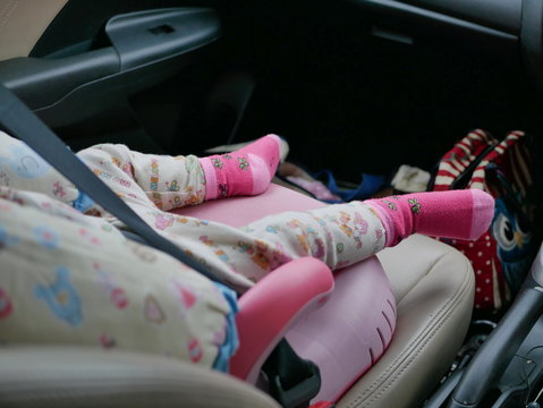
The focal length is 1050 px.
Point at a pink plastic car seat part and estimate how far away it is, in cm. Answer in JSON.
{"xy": [333, 321], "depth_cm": 122.0}
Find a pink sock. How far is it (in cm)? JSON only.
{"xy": [435, 214], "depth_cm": 139.9}
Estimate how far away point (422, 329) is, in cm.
127.6
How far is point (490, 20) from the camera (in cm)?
156.9
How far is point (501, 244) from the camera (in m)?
1.602
